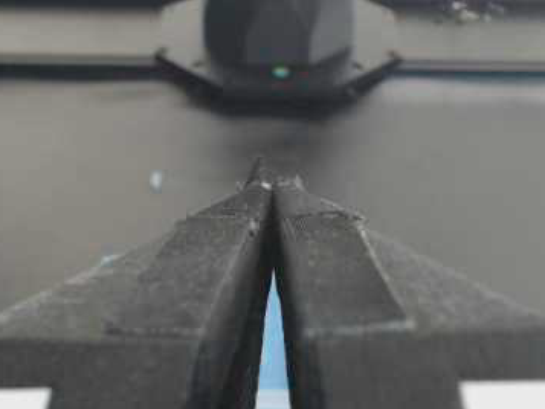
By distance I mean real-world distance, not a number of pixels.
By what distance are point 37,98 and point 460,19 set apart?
0.366m

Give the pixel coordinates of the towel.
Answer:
(272, 338)

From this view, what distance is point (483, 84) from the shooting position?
72.4 cm

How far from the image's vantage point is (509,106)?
695 mm

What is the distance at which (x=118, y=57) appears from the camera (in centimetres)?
74.3

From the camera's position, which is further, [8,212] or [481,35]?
[481,35]

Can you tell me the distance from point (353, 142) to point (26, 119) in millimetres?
226

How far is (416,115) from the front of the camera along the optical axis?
68.2 centimetres

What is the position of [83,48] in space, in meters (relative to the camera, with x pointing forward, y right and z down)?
(0.769, -0.150, -0.124)

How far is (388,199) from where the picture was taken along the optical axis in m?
0.589

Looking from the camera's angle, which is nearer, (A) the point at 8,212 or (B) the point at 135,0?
(A) the point at 8,212

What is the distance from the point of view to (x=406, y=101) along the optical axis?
700 millimetres

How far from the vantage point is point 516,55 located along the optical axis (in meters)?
0.770

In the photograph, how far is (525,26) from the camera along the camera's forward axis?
820 mm

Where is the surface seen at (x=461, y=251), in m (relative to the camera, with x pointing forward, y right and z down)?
(0.544, 0.106, 0.026)

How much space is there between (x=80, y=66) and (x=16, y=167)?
0.142 meters

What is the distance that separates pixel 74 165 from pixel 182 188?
0.076 m
